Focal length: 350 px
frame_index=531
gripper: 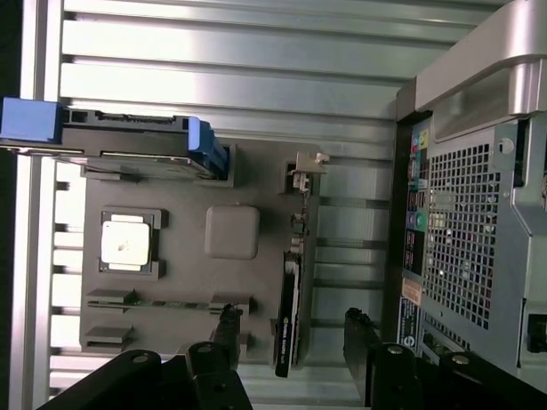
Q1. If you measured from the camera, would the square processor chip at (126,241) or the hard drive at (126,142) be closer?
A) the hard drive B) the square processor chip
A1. A

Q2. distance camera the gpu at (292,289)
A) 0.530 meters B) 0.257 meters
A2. B

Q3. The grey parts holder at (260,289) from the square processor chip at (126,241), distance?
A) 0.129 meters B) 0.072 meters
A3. A

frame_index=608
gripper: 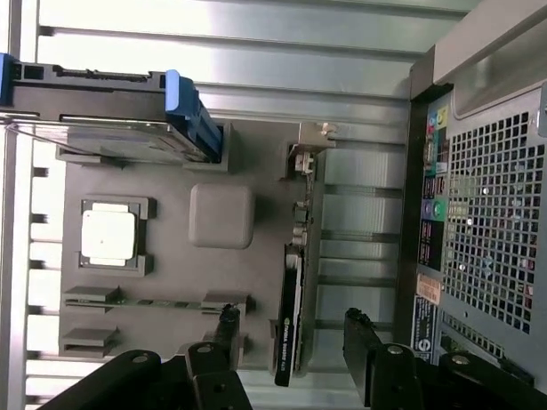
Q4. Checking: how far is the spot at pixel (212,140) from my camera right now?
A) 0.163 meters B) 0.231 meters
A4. B

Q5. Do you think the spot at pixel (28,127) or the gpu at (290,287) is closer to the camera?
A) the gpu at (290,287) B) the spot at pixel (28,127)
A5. B

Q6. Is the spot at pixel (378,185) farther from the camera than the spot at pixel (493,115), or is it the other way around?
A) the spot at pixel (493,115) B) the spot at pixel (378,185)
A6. B

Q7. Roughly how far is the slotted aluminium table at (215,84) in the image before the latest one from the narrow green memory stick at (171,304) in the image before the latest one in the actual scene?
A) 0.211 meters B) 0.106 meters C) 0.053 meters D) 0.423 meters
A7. A

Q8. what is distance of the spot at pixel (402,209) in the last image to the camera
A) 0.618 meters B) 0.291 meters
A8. B

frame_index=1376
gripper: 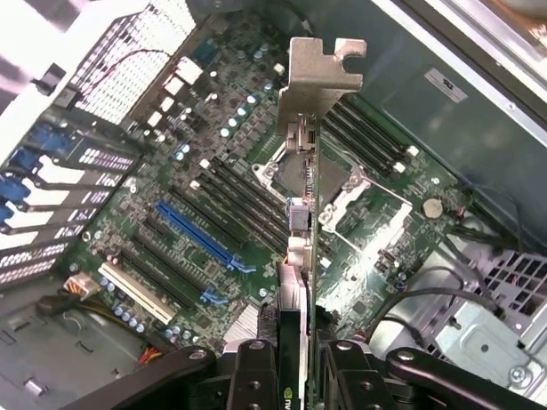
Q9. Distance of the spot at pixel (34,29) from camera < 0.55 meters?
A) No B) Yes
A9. B

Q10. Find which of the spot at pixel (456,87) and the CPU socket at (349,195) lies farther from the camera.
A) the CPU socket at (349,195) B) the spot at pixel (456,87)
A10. A

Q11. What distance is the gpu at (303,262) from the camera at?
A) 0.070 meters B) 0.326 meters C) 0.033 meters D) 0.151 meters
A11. D

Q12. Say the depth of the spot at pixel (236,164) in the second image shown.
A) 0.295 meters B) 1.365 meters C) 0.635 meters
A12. A

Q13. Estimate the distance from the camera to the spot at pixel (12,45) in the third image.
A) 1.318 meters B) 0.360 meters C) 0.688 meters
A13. B

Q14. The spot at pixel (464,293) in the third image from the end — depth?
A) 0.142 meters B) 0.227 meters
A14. B

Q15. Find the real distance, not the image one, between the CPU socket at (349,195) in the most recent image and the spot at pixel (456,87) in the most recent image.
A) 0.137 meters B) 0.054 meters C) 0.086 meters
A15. A

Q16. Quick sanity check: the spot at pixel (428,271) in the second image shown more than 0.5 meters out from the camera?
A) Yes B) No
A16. B

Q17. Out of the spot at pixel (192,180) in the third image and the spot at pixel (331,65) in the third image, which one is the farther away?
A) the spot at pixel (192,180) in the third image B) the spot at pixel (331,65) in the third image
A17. A

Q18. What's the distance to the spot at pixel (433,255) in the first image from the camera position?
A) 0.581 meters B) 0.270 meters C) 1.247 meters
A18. B

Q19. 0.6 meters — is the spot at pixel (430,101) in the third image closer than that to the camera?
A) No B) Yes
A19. B

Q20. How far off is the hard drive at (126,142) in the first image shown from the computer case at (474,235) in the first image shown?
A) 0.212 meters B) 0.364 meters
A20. A

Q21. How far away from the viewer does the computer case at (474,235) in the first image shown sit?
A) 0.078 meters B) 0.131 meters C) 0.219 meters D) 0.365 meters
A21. C

